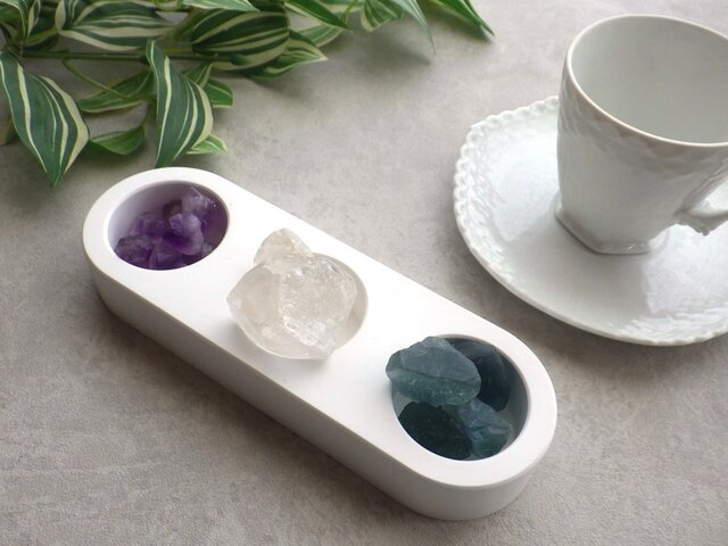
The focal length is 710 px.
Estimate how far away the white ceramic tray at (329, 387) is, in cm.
26.5
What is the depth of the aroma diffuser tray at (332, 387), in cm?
26.5
